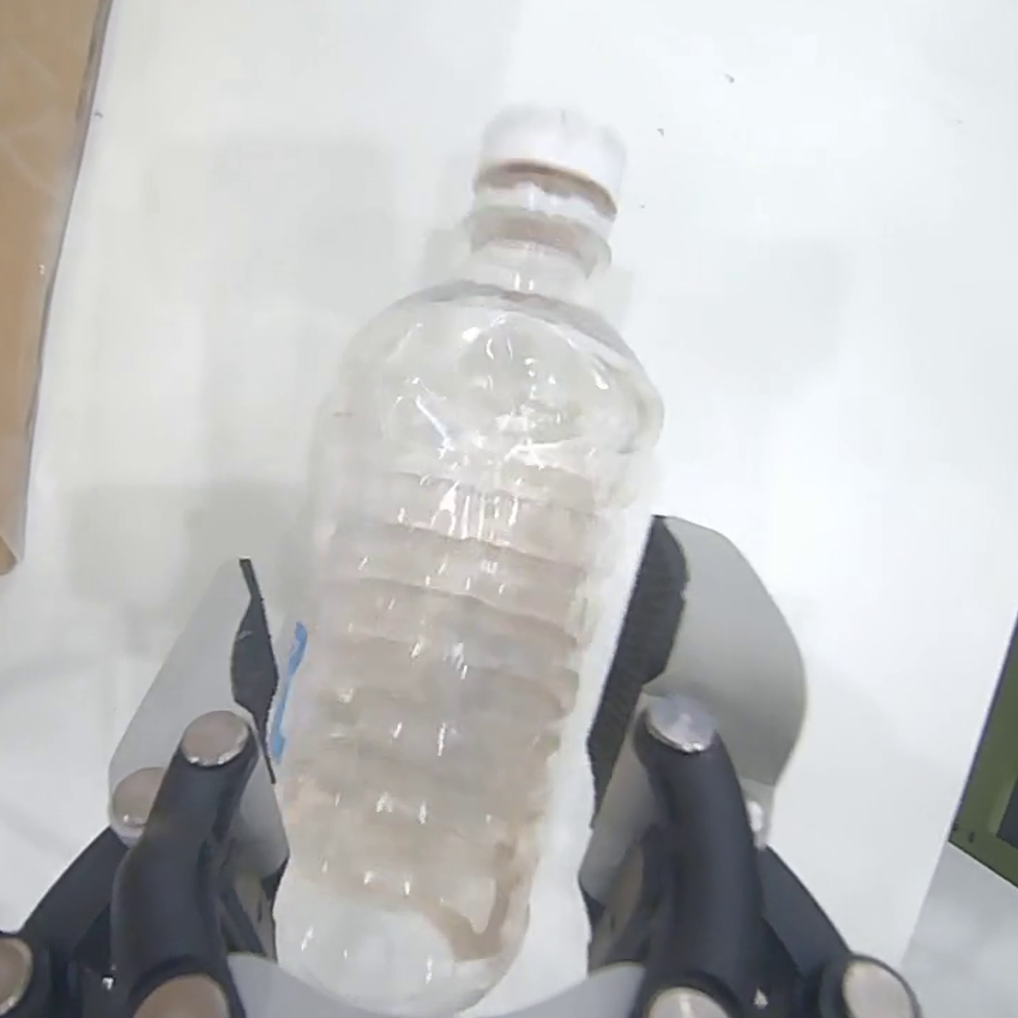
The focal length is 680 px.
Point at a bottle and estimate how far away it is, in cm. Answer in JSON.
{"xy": [485, 434], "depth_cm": 9.6}
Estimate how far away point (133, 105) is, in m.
0.191
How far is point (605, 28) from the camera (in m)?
0.178
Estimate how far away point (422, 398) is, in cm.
9.6
